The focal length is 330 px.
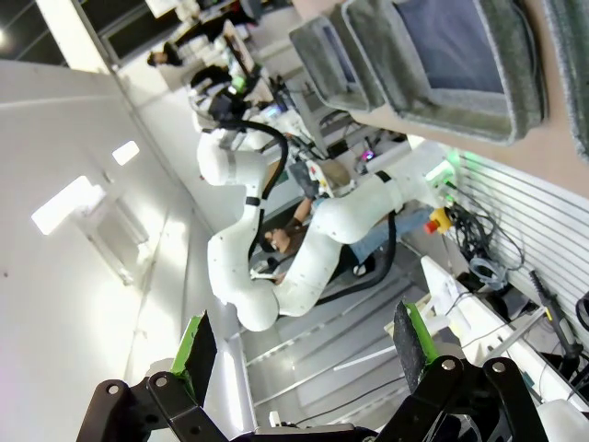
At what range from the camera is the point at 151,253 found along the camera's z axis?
3.37 metres

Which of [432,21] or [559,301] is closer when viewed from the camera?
[432,21]

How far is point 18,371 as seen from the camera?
114.4 centimetres

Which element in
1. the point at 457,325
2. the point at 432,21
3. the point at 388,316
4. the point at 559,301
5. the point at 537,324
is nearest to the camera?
the point at 432,21

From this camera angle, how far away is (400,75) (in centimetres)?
51.8

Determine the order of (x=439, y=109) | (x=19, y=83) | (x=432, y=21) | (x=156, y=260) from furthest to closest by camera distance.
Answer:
(x=156, y=260), (x=19, y=83), (x=439, y=109), (x=432, y=21)

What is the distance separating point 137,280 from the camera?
110.11 inches

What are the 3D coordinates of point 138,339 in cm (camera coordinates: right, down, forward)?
(-119.2, 85.0, 231.2)

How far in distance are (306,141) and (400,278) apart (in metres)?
2.52

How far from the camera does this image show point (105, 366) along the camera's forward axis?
1805mm

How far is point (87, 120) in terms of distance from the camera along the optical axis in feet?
10.90

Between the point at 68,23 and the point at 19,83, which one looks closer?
the point at 19,83

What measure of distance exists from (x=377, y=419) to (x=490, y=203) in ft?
9.09

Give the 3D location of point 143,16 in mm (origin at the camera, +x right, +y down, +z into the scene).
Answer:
(-2584, -3647, 4561)

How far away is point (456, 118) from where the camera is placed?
0.44 meters

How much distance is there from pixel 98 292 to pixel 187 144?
4010 millimetres

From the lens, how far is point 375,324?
12.225ft

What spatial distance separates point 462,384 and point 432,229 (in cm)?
102.3

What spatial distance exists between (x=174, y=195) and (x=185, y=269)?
5.564ft

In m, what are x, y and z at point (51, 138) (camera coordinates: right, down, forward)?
(-2.181, -0.810, 2.399)

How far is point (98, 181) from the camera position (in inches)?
117.75

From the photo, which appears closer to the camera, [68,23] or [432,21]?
[432,21]

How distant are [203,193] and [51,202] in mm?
4003
